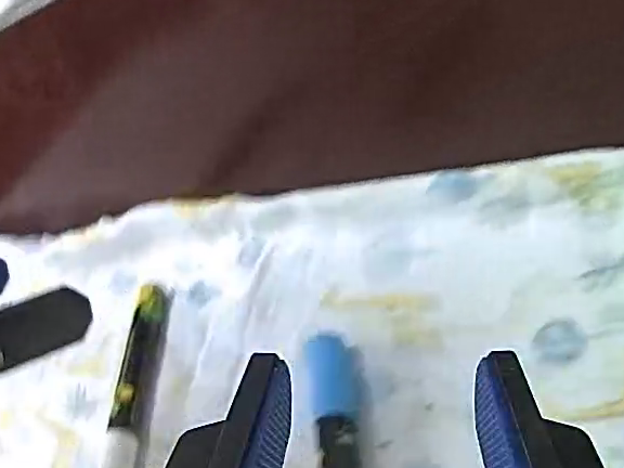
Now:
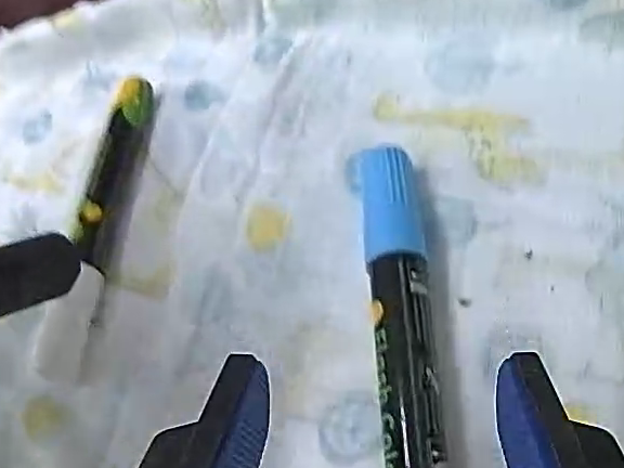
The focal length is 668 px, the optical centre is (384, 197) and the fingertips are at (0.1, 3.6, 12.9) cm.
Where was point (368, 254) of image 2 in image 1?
[316, 414]
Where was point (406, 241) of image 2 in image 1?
[339, 406]
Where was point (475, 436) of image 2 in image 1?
out of view
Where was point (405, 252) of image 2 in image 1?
[338, 415]
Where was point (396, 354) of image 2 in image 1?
out of view
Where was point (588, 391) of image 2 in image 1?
out of view
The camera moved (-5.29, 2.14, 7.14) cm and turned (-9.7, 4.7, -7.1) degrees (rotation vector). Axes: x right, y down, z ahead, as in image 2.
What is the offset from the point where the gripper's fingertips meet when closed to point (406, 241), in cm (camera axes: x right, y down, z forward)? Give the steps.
Same point in image 1: (339, 406)
Lens distortion: small
With the camera's turn undone = (339, 406) rotated by (9.7, -4.7, 7.1) degrees = (268, 278)
Disparity in x = 268 - 406 = -138 px
Pixels from centre = 268 - 384 = -116 px
Depth = (focal length * move right - pixels from centre * move ahead) / disparity = (668 * (-5.29) - (-116) * 7.14) / (-138) = (-3533.72 - (-828.24)) / (-138) = -2705.48 / (-138) = 19.6 cm
Right of the camera = (x - centre x) * depth / focal length = (406 - 384) * 19.6 / 668 = 0.6 cm
Down from the camera = (y - centre y) * depth / focal length = (241 - 197) * 19.6 / 668 = 1.3 cm
From the fingertips = (right, down, depth) - fingertips = (0.6, 1.3, 19.6) - (0.1, 3.6, 12.9) = (0.5, -2.3, 6.7) cm
Between the fingers? no
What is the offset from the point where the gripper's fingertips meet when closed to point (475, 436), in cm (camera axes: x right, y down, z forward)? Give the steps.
Same point in image 1: out of view, so can't triangulate
Depth by eye ≈ 16.6 cm
Right of the camera ≈ 2.4 cm
Down from the camera ≈ 6.2 cm
From the fingertips = (right, down, depth) - fingertips = (2.4, 6.2, 16.6) - (0.1, 3.6, 12.9) = (2.3, 2.6, 3.7) cm
Between the fingers? no
